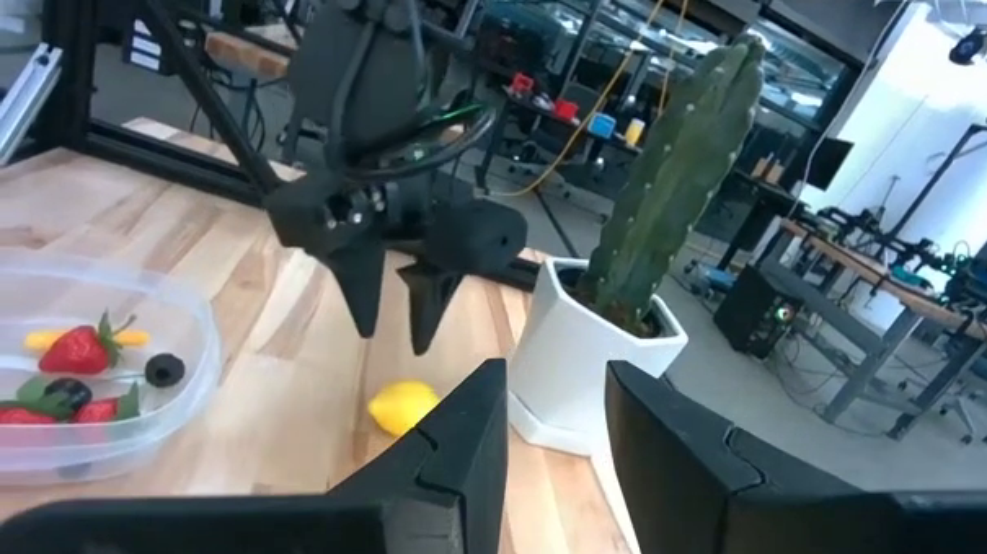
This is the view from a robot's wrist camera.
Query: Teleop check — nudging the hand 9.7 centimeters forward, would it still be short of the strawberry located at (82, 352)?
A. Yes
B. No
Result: A
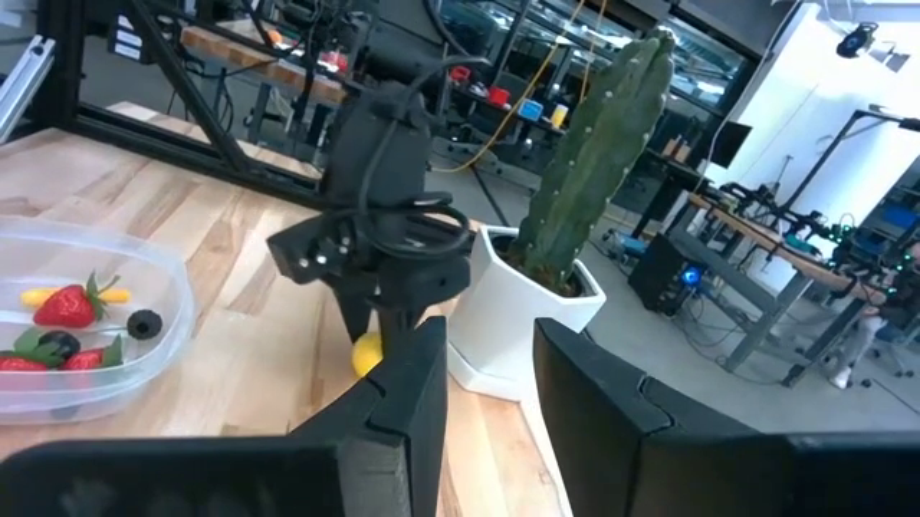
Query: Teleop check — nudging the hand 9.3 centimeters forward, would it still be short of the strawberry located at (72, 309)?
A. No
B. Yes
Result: B
